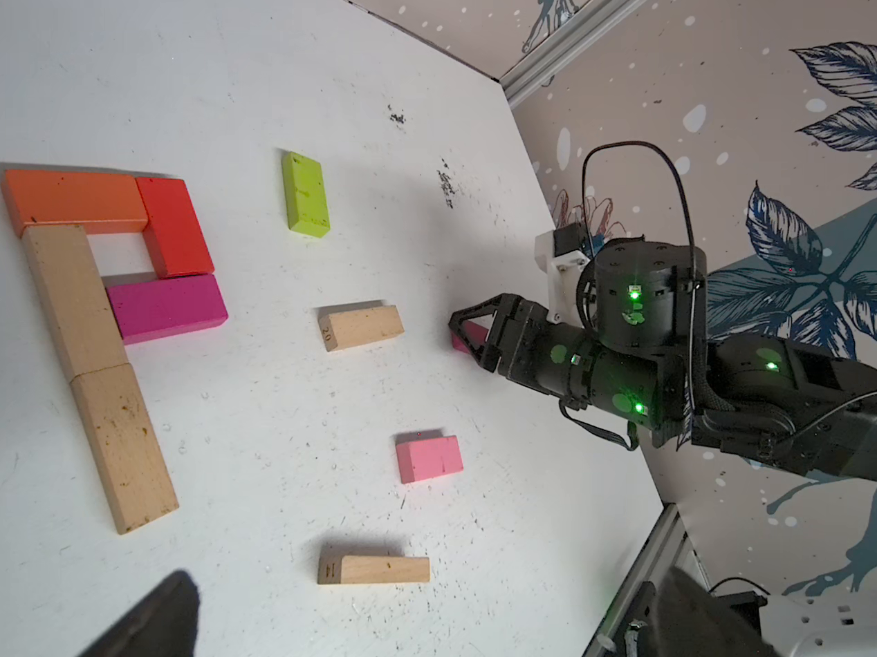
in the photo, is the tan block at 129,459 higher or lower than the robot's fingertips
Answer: The tan block at 129,459 is higher in the photo.
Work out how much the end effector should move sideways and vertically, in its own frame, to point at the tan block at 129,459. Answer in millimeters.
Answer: In the tool frame, pointing the fingers straight at the tan block at 129,459 calls for a shift of 144 mm to the left and 70 mm down.
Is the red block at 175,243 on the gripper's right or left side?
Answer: The lateral correction needed for the red block at 175,243 is to the left.
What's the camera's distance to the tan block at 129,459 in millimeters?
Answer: The z-distance from the camera to the tan block at 129,459 is 229 mm.
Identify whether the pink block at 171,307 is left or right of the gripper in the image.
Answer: With respect to the fingers, the pink block at 171,307 is located on the left.
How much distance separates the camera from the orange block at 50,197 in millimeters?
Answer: The picture puts the orange block at 50,197 at a depth of 242 mm.
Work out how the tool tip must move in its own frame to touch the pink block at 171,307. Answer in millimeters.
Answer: The TCP reaches the pink block at 171,307 after a tool-frame translation of 144 mm to the left, 24 mm down and 181 mm forward.
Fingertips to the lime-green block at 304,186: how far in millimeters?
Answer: The lime-green block at 304,186 sits 335 mm from the gripper's fingertips.
